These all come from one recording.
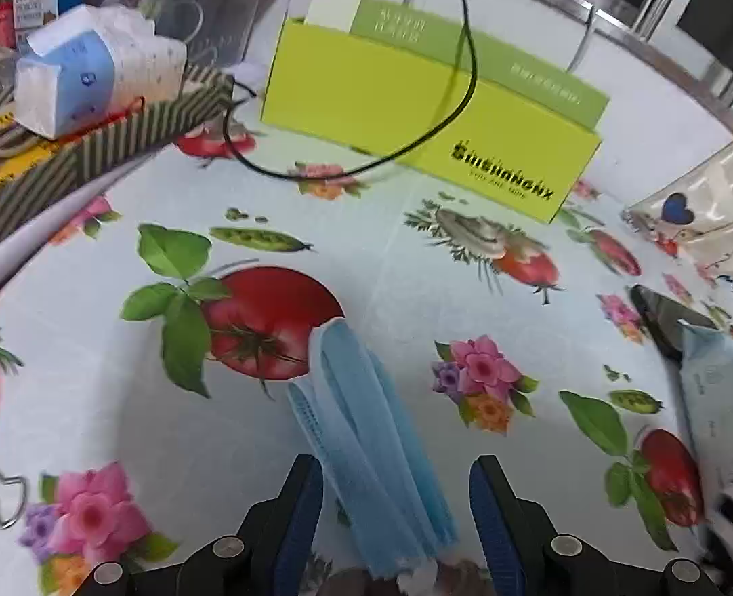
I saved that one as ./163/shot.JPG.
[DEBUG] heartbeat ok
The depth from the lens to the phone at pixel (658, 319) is 28 centimetres.
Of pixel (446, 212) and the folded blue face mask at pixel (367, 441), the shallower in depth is the folded blue face mask at pixel (367, 441).
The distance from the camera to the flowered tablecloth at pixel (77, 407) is 13 centimetres.
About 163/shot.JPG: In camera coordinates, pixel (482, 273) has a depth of 26 centimetres.
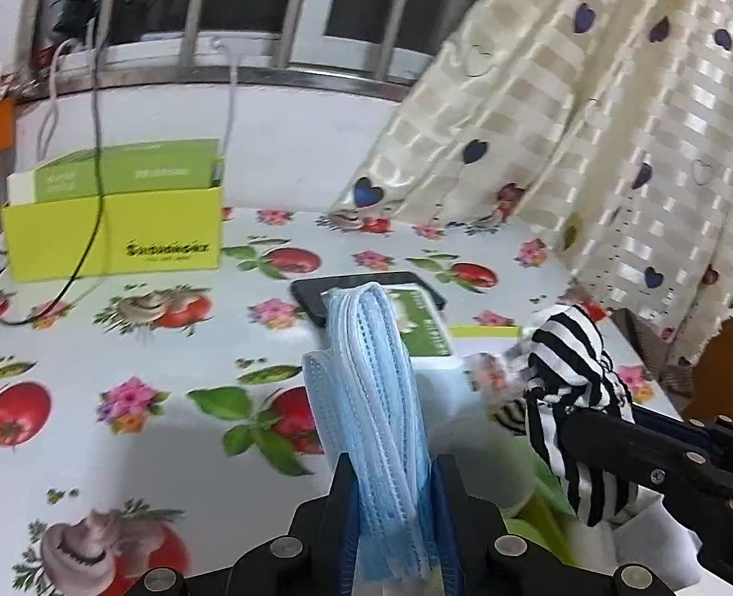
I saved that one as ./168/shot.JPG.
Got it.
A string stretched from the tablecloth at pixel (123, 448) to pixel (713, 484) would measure 31 centimetres.
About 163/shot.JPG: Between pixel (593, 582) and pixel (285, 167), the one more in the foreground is pixel (593, 582).
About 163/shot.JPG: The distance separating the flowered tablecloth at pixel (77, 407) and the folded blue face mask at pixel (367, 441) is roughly 11 centimetres.
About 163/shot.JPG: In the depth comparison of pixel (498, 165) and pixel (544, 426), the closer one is pixel (544, 426).
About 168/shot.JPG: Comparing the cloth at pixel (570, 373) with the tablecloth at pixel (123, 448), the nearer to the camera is the cloth.
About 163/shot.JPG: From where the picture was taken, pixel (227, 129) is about 29 centimetres away.
